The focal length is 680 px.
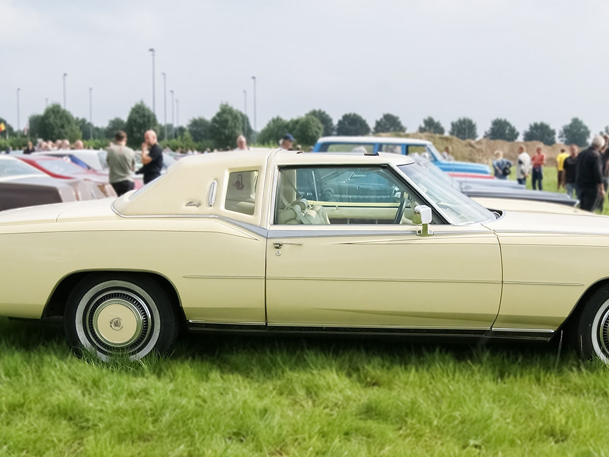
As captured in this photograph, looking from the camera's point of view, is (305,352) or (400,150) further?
(400,150)

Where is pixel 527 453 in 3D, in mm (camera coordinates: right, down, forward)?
(1016, 1020, 3089)

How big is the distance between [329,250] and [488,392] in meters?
1.18

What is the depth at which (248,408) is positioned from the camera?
352cm

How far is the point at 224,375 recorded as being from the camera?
13.2 feet

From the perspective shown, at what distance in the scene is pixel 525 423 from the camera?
11.1 feet

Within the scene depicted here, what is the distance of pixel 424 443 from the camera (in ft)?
10.6

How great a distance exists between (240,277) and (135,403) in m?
0.89

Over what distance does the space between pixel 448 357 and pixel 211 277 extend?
4.93 feet

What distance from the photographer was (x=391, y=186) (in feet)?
14.4

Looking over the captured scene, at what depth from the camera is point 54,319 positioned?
14.5ft

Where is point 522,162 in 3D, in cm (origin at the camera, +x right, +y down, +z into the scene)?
(674, -205, 2064)

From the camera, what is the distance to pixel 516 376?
12.9ft

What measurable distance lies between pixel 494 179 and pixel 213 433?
9595mm

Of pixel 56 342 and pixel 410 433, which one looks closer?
pixel 410 433

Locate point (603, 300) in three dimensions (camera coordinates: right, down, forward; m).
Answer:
(1.78, 0.43, 3.98)

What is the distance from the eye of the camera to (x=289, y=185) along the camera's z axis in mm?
4369

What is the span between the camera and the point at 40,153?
17650mm

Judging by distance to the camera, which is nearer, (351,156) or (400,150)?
(351,156)

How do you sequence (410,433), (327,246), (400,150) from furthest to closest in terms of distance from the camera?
(400,150) > (327,246) > (410,433)

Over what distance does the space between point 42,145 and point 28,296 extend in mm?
21343

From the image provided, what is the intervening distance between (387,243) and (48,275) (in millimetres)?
2011

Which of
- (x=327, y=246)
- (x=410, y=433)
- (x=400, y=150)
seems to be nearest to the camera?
(x=410, y=433)
